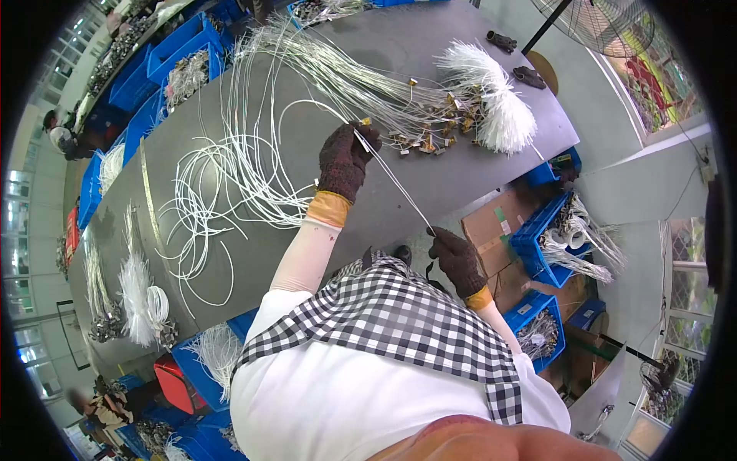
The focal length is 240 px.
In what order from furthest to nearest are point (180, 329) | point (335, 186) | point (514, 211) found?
point (514, 211), point (180, 329), point (335, 186)

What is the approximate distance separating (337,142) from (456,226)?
3.959 feet

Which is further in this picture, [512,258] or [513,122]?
[512,258]

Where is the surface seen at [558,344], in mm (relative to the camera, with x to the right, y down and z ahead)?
(1298, 747, 1043)

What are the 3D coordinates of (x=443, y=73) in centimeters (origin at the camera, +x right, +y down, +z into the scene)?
(28.3, -57.3, 67.5)

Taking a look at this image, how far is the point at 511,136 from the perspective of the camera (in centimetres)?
57.3

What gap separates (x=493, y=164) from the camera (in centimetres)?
69.4

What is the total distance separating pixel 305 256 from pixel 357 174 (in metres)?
0.165

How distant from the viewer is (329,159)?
37.2cm

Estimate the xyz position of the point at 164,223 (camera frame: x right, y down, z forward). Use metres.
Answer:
(-0.779, -0.036, 0.669)

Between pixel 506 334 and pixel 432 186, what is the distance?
0.485 metres

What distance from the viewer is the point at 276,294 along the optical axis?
0.349 metres

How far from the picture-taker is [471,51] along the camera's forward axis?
0.541m

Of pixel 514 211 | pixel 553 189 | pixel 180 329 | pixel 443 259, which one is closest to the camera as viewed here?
pixel 443 259

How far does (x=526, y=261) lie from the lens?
4.047 ft

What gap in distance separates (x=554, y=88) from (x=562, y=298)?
139.3cm

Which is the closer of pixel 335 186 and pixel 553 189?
pixel 335 186

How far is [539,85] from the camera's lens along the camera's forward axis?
2.065 feet

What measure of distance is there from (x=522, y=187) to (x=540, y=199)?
0.512 feet

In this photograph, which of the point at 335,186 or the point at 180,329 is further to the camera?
the point at 180,329

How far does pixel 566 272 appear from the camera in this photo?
102.0 cm

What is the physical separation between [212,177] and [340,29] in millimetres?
765

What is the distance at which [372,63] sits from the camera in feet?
2.264
